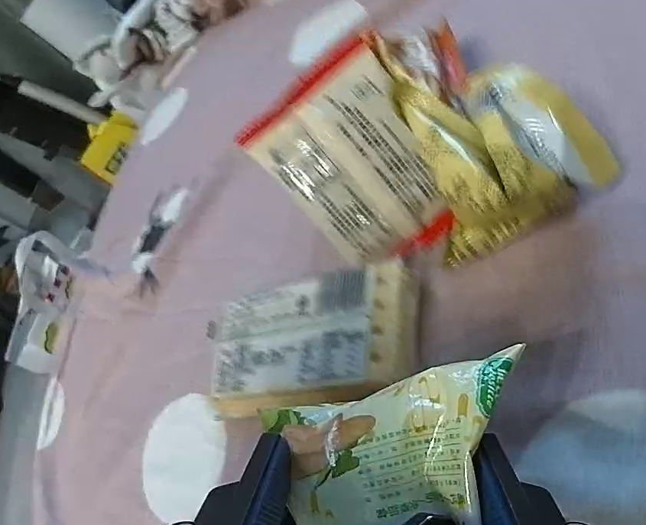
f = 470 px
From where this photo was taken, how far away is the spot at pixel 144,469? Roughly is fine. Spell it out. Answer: Twenty-four centimetres.
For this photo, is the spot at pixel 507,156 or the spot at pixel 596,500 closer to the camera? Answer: The spot at pixel 596,500.
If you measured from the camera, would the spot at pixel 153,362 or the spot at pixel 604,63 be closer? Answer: The spot at pixel 604,63.
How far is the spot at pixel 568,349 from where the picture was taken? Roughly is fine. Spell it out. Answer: Fourteen centimetres.
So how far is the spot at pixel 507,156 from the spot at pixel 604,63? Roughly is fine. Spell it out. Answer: Eleven centimetres.
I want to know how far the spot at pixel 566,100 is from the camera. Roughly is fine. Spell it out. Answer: Fourteen centimetres.
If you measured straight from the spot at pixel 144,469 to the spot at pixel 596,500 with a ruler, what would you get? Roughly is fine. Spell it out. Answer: Twenty-three centimetres.
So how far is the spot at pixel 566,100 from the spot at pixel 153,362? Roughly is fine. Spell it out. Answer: Twenty-six centimetres.
